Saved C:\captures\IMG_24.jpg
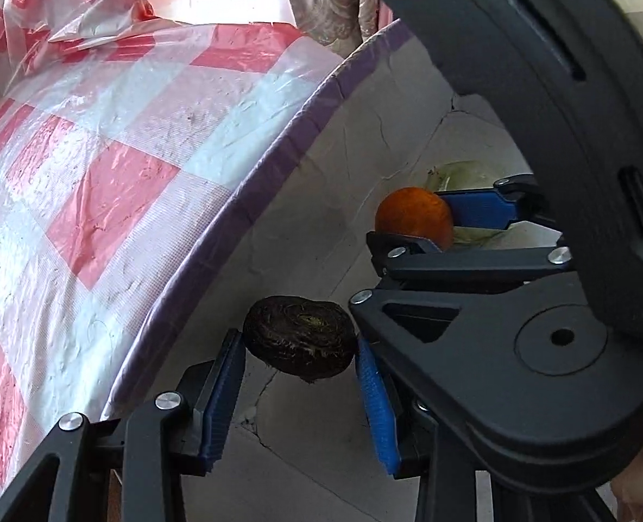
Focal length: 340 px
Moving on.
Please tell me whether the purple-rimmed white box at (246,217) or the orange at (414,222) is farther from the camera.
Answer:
the orange
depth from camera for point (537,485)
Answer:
0.035m
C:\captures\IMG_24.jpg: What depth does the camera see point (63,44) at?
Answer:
0.184m
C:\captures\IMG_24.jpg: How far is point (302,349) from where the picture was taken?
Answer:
0.106m
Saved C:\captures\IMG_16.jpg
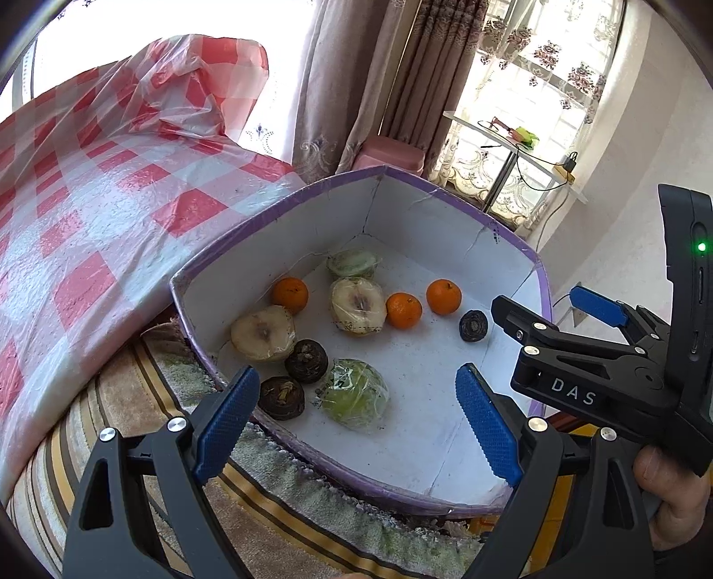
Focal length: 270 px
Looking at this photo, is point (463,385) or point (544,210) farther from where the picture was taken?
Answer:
point (544,210)
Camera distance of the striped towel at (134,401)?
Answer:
0.104m
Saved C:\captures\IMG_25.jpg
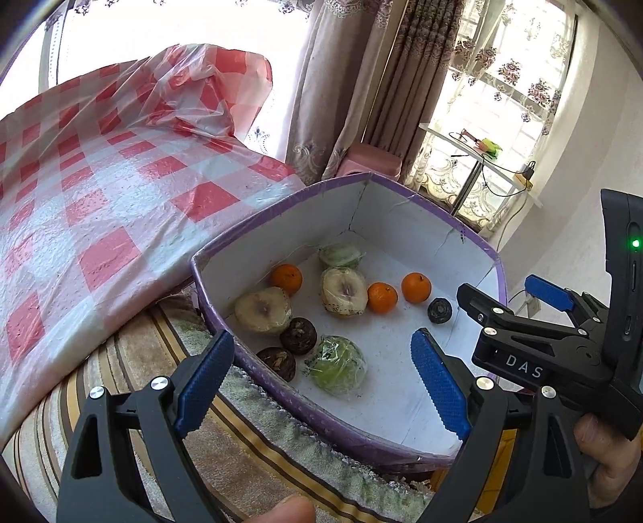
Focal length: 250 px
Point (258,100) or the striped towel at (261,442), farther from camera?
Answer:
point (258,100)
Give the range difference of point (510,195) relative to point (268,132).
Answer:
0.267m
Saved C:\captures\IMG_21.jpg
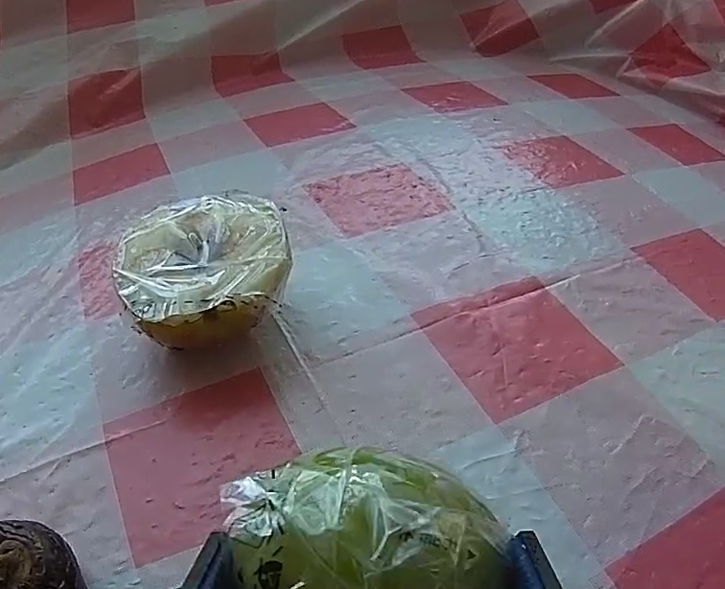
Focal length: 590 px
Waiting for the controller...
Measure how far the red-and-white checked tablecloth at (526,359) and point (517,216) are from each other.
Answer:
0.095m
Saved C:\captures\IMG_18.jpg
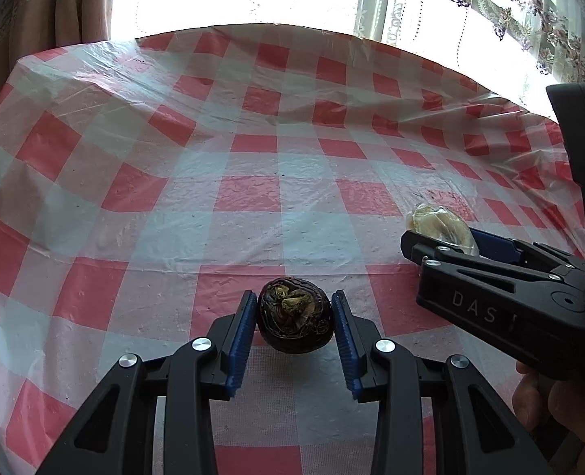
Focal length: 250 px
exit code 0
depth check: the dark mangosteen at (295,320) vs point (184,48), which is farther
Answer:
point (184,48)
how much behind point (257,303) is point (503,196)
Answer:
0.185m
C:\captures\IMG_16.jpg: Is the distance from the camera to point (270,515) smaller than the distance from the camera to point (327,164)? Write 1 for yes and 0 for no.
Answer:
1
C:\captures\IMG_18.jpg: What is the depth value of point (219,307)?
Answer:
0.139m
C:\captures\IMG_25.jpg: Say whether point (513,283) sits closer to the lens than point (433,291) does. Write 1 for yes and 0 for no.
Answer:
0
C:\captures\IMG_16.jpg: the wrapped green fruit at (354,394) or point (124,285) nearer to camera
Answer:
point (124,285)
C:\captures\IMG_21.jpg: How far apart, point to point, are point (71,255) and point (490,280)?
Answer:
0.190m
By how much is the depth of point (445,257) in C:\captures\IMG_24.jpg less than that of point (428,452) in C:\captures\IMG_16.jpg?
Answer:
0.130m
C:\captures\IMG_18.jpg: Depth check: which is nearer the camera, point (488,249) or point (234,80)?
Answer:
point (488,249)
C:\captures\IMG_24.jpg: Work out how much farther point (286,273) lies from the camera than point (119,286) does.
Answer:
0.046m
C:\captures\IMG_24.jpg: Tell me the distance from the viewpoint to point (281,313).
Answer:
0.115m
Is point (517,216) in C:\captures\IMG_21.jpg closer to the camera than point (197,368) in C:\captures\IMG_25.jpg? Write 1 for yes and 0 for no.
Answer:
0
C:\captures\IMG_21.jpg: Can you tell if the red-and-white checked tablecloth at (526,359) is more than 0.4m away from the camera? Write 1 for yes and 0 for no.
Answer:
0
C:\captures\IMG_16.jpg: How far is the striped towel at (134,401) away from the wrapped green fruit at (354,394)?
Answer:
0.165m
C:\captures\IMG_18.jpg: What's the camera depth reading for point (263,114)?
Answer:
0.346m
